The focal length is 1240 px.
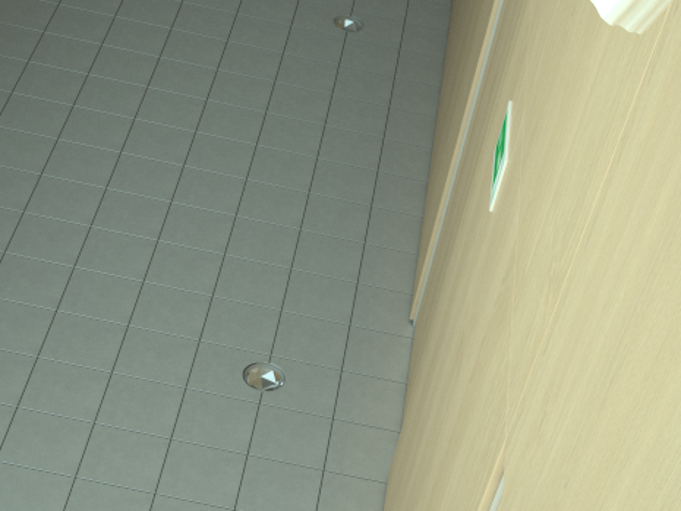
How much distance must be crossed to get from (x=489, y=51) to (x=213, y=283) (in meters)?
1.62

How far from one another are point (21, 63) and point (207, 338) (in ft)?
7.60

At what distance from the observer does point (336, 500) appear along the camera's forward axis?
5064 millimetres

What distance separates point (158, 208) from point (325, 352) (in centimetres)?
122

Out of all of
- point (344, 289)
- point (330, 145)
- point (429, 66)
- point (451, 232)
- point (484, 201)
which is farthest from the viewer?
point (429, 66)

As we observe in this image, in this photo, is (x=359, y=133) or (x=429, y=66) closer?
(x=359, y=133)

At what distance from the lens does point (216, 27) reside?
7.95m

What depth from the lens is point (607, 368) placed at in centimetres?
174

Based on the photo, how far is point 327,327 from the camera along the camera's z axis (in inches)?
234

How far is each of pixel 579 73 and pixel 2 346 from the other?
11.4 ft

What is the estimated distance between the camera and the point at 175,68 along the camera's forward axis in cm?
752

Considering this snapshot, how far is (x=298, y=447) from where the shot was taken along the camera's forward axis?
528 centimetres

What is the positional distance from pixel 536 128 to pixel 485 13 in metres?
2.55

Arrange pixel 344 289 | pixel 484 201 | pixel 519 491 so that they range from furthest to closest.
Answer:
pixel 344 289
pixel 484 201
pixel 519 491

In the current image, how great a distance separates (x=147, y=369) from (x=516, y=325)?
3.11 metres

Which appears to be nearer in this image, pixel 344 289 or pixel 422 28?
pixel 344 289

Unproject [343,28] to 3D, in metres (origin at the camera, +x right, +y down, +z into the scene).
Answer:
(0.01, -1.25, 8.20)

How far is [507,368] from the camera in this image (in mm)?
2633

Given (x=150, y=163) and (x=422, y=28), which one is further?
(x=422, y=28)

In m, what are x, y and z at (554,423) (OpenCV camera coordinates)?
(0.34, 0.25, 1.99)

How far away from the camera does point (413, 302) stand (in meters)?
6.03

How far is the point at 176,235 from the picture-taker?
249 inches

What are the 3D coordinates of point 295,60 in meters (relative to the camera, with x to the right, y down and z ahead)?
(-0.26, -1.03, 7.81)
